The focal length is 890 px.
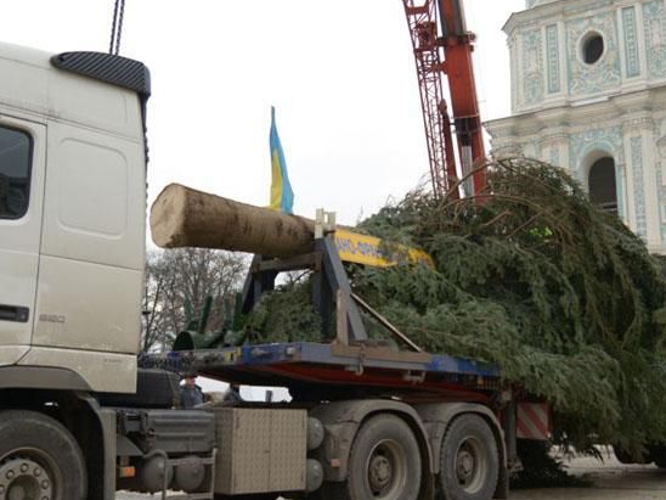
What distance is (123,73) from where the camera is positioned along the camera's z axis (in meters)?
6.54

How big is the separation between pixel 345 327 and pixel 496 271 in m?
2.53

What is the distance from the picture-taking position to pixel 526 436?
9.87 metres

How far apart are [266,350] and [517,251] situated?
3532mm

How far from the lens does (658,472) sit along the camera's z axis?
14783 millimetres

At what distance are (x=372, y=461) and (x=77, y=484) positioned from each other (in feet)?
10.2

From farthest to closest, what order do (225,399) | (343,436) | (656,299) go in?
(656,299) → (225,399) → (343,436)

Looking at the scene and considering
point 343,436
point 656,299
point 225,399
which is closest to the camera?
point 343,436

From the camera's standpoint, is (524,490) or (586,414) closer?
(586,414)

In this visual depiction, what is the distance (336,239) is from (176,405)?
101 inches

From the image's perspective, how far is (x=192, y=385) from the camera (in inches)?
340

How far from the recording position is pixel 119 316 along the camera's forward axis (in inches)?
241

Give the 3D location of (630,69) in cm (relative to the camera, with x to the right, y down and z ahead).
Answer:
(1317, -797, 3888)

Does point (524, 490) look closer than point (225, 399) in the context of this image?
No

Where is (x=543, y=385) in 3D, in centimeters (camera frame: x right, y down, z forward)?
(212, 135, 887)

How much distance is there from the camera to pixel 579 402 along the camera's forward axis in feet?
30.1

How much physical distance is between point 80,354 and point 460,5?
16.5m

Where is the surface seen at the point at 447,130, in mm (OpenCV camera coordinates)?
(3234, -3353, 24916)

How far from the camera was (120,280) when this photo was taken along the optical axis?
6149 mm

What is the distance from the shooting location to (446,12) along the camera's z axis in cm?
2037

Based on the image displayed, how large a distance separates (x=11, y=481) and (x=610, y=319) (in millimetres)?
7151

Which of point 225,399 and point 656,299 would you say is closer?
point 225,399

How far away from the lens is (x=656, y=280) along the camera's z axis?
35.3 feet
